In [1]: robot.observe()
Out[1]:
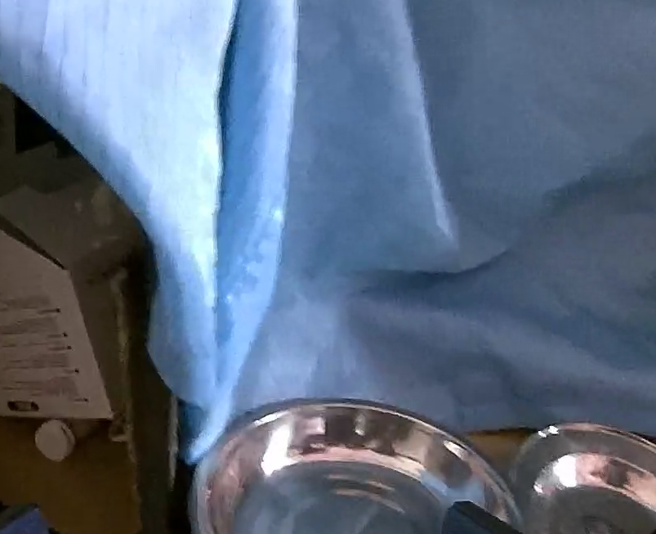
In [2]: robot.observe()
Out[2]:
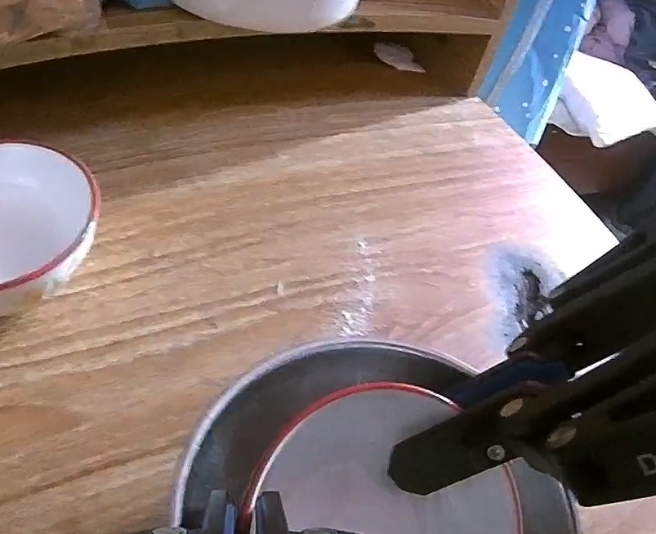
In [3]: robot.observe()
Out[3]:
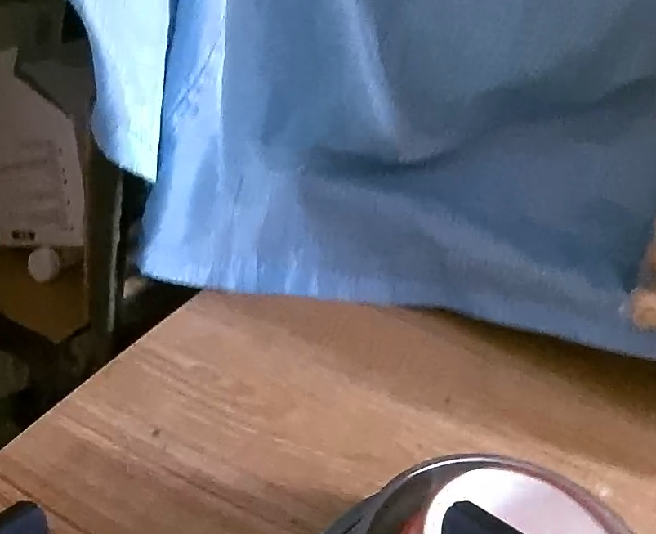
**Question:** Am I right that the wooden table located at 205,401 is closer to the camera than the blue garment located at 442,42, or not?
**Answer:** Yes.

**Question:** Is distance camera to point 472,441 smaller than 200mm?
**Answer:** No.

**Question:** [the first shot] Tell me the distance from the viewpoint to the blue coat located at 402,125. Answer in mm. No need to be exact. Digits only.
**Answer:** 287

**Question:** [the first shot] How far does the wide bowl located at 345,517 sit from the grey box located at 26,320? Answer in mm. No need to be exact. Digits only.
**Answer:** 210

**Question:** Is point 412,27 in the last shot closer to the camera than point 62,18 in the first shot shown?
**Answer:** No.

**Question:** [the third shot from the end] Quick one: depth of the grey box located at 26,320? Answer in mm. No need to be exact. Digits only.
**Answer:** 322

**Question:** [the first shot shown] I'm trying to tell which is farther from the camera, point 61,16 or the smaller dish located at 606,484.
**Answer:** smaller dish located at 606,484

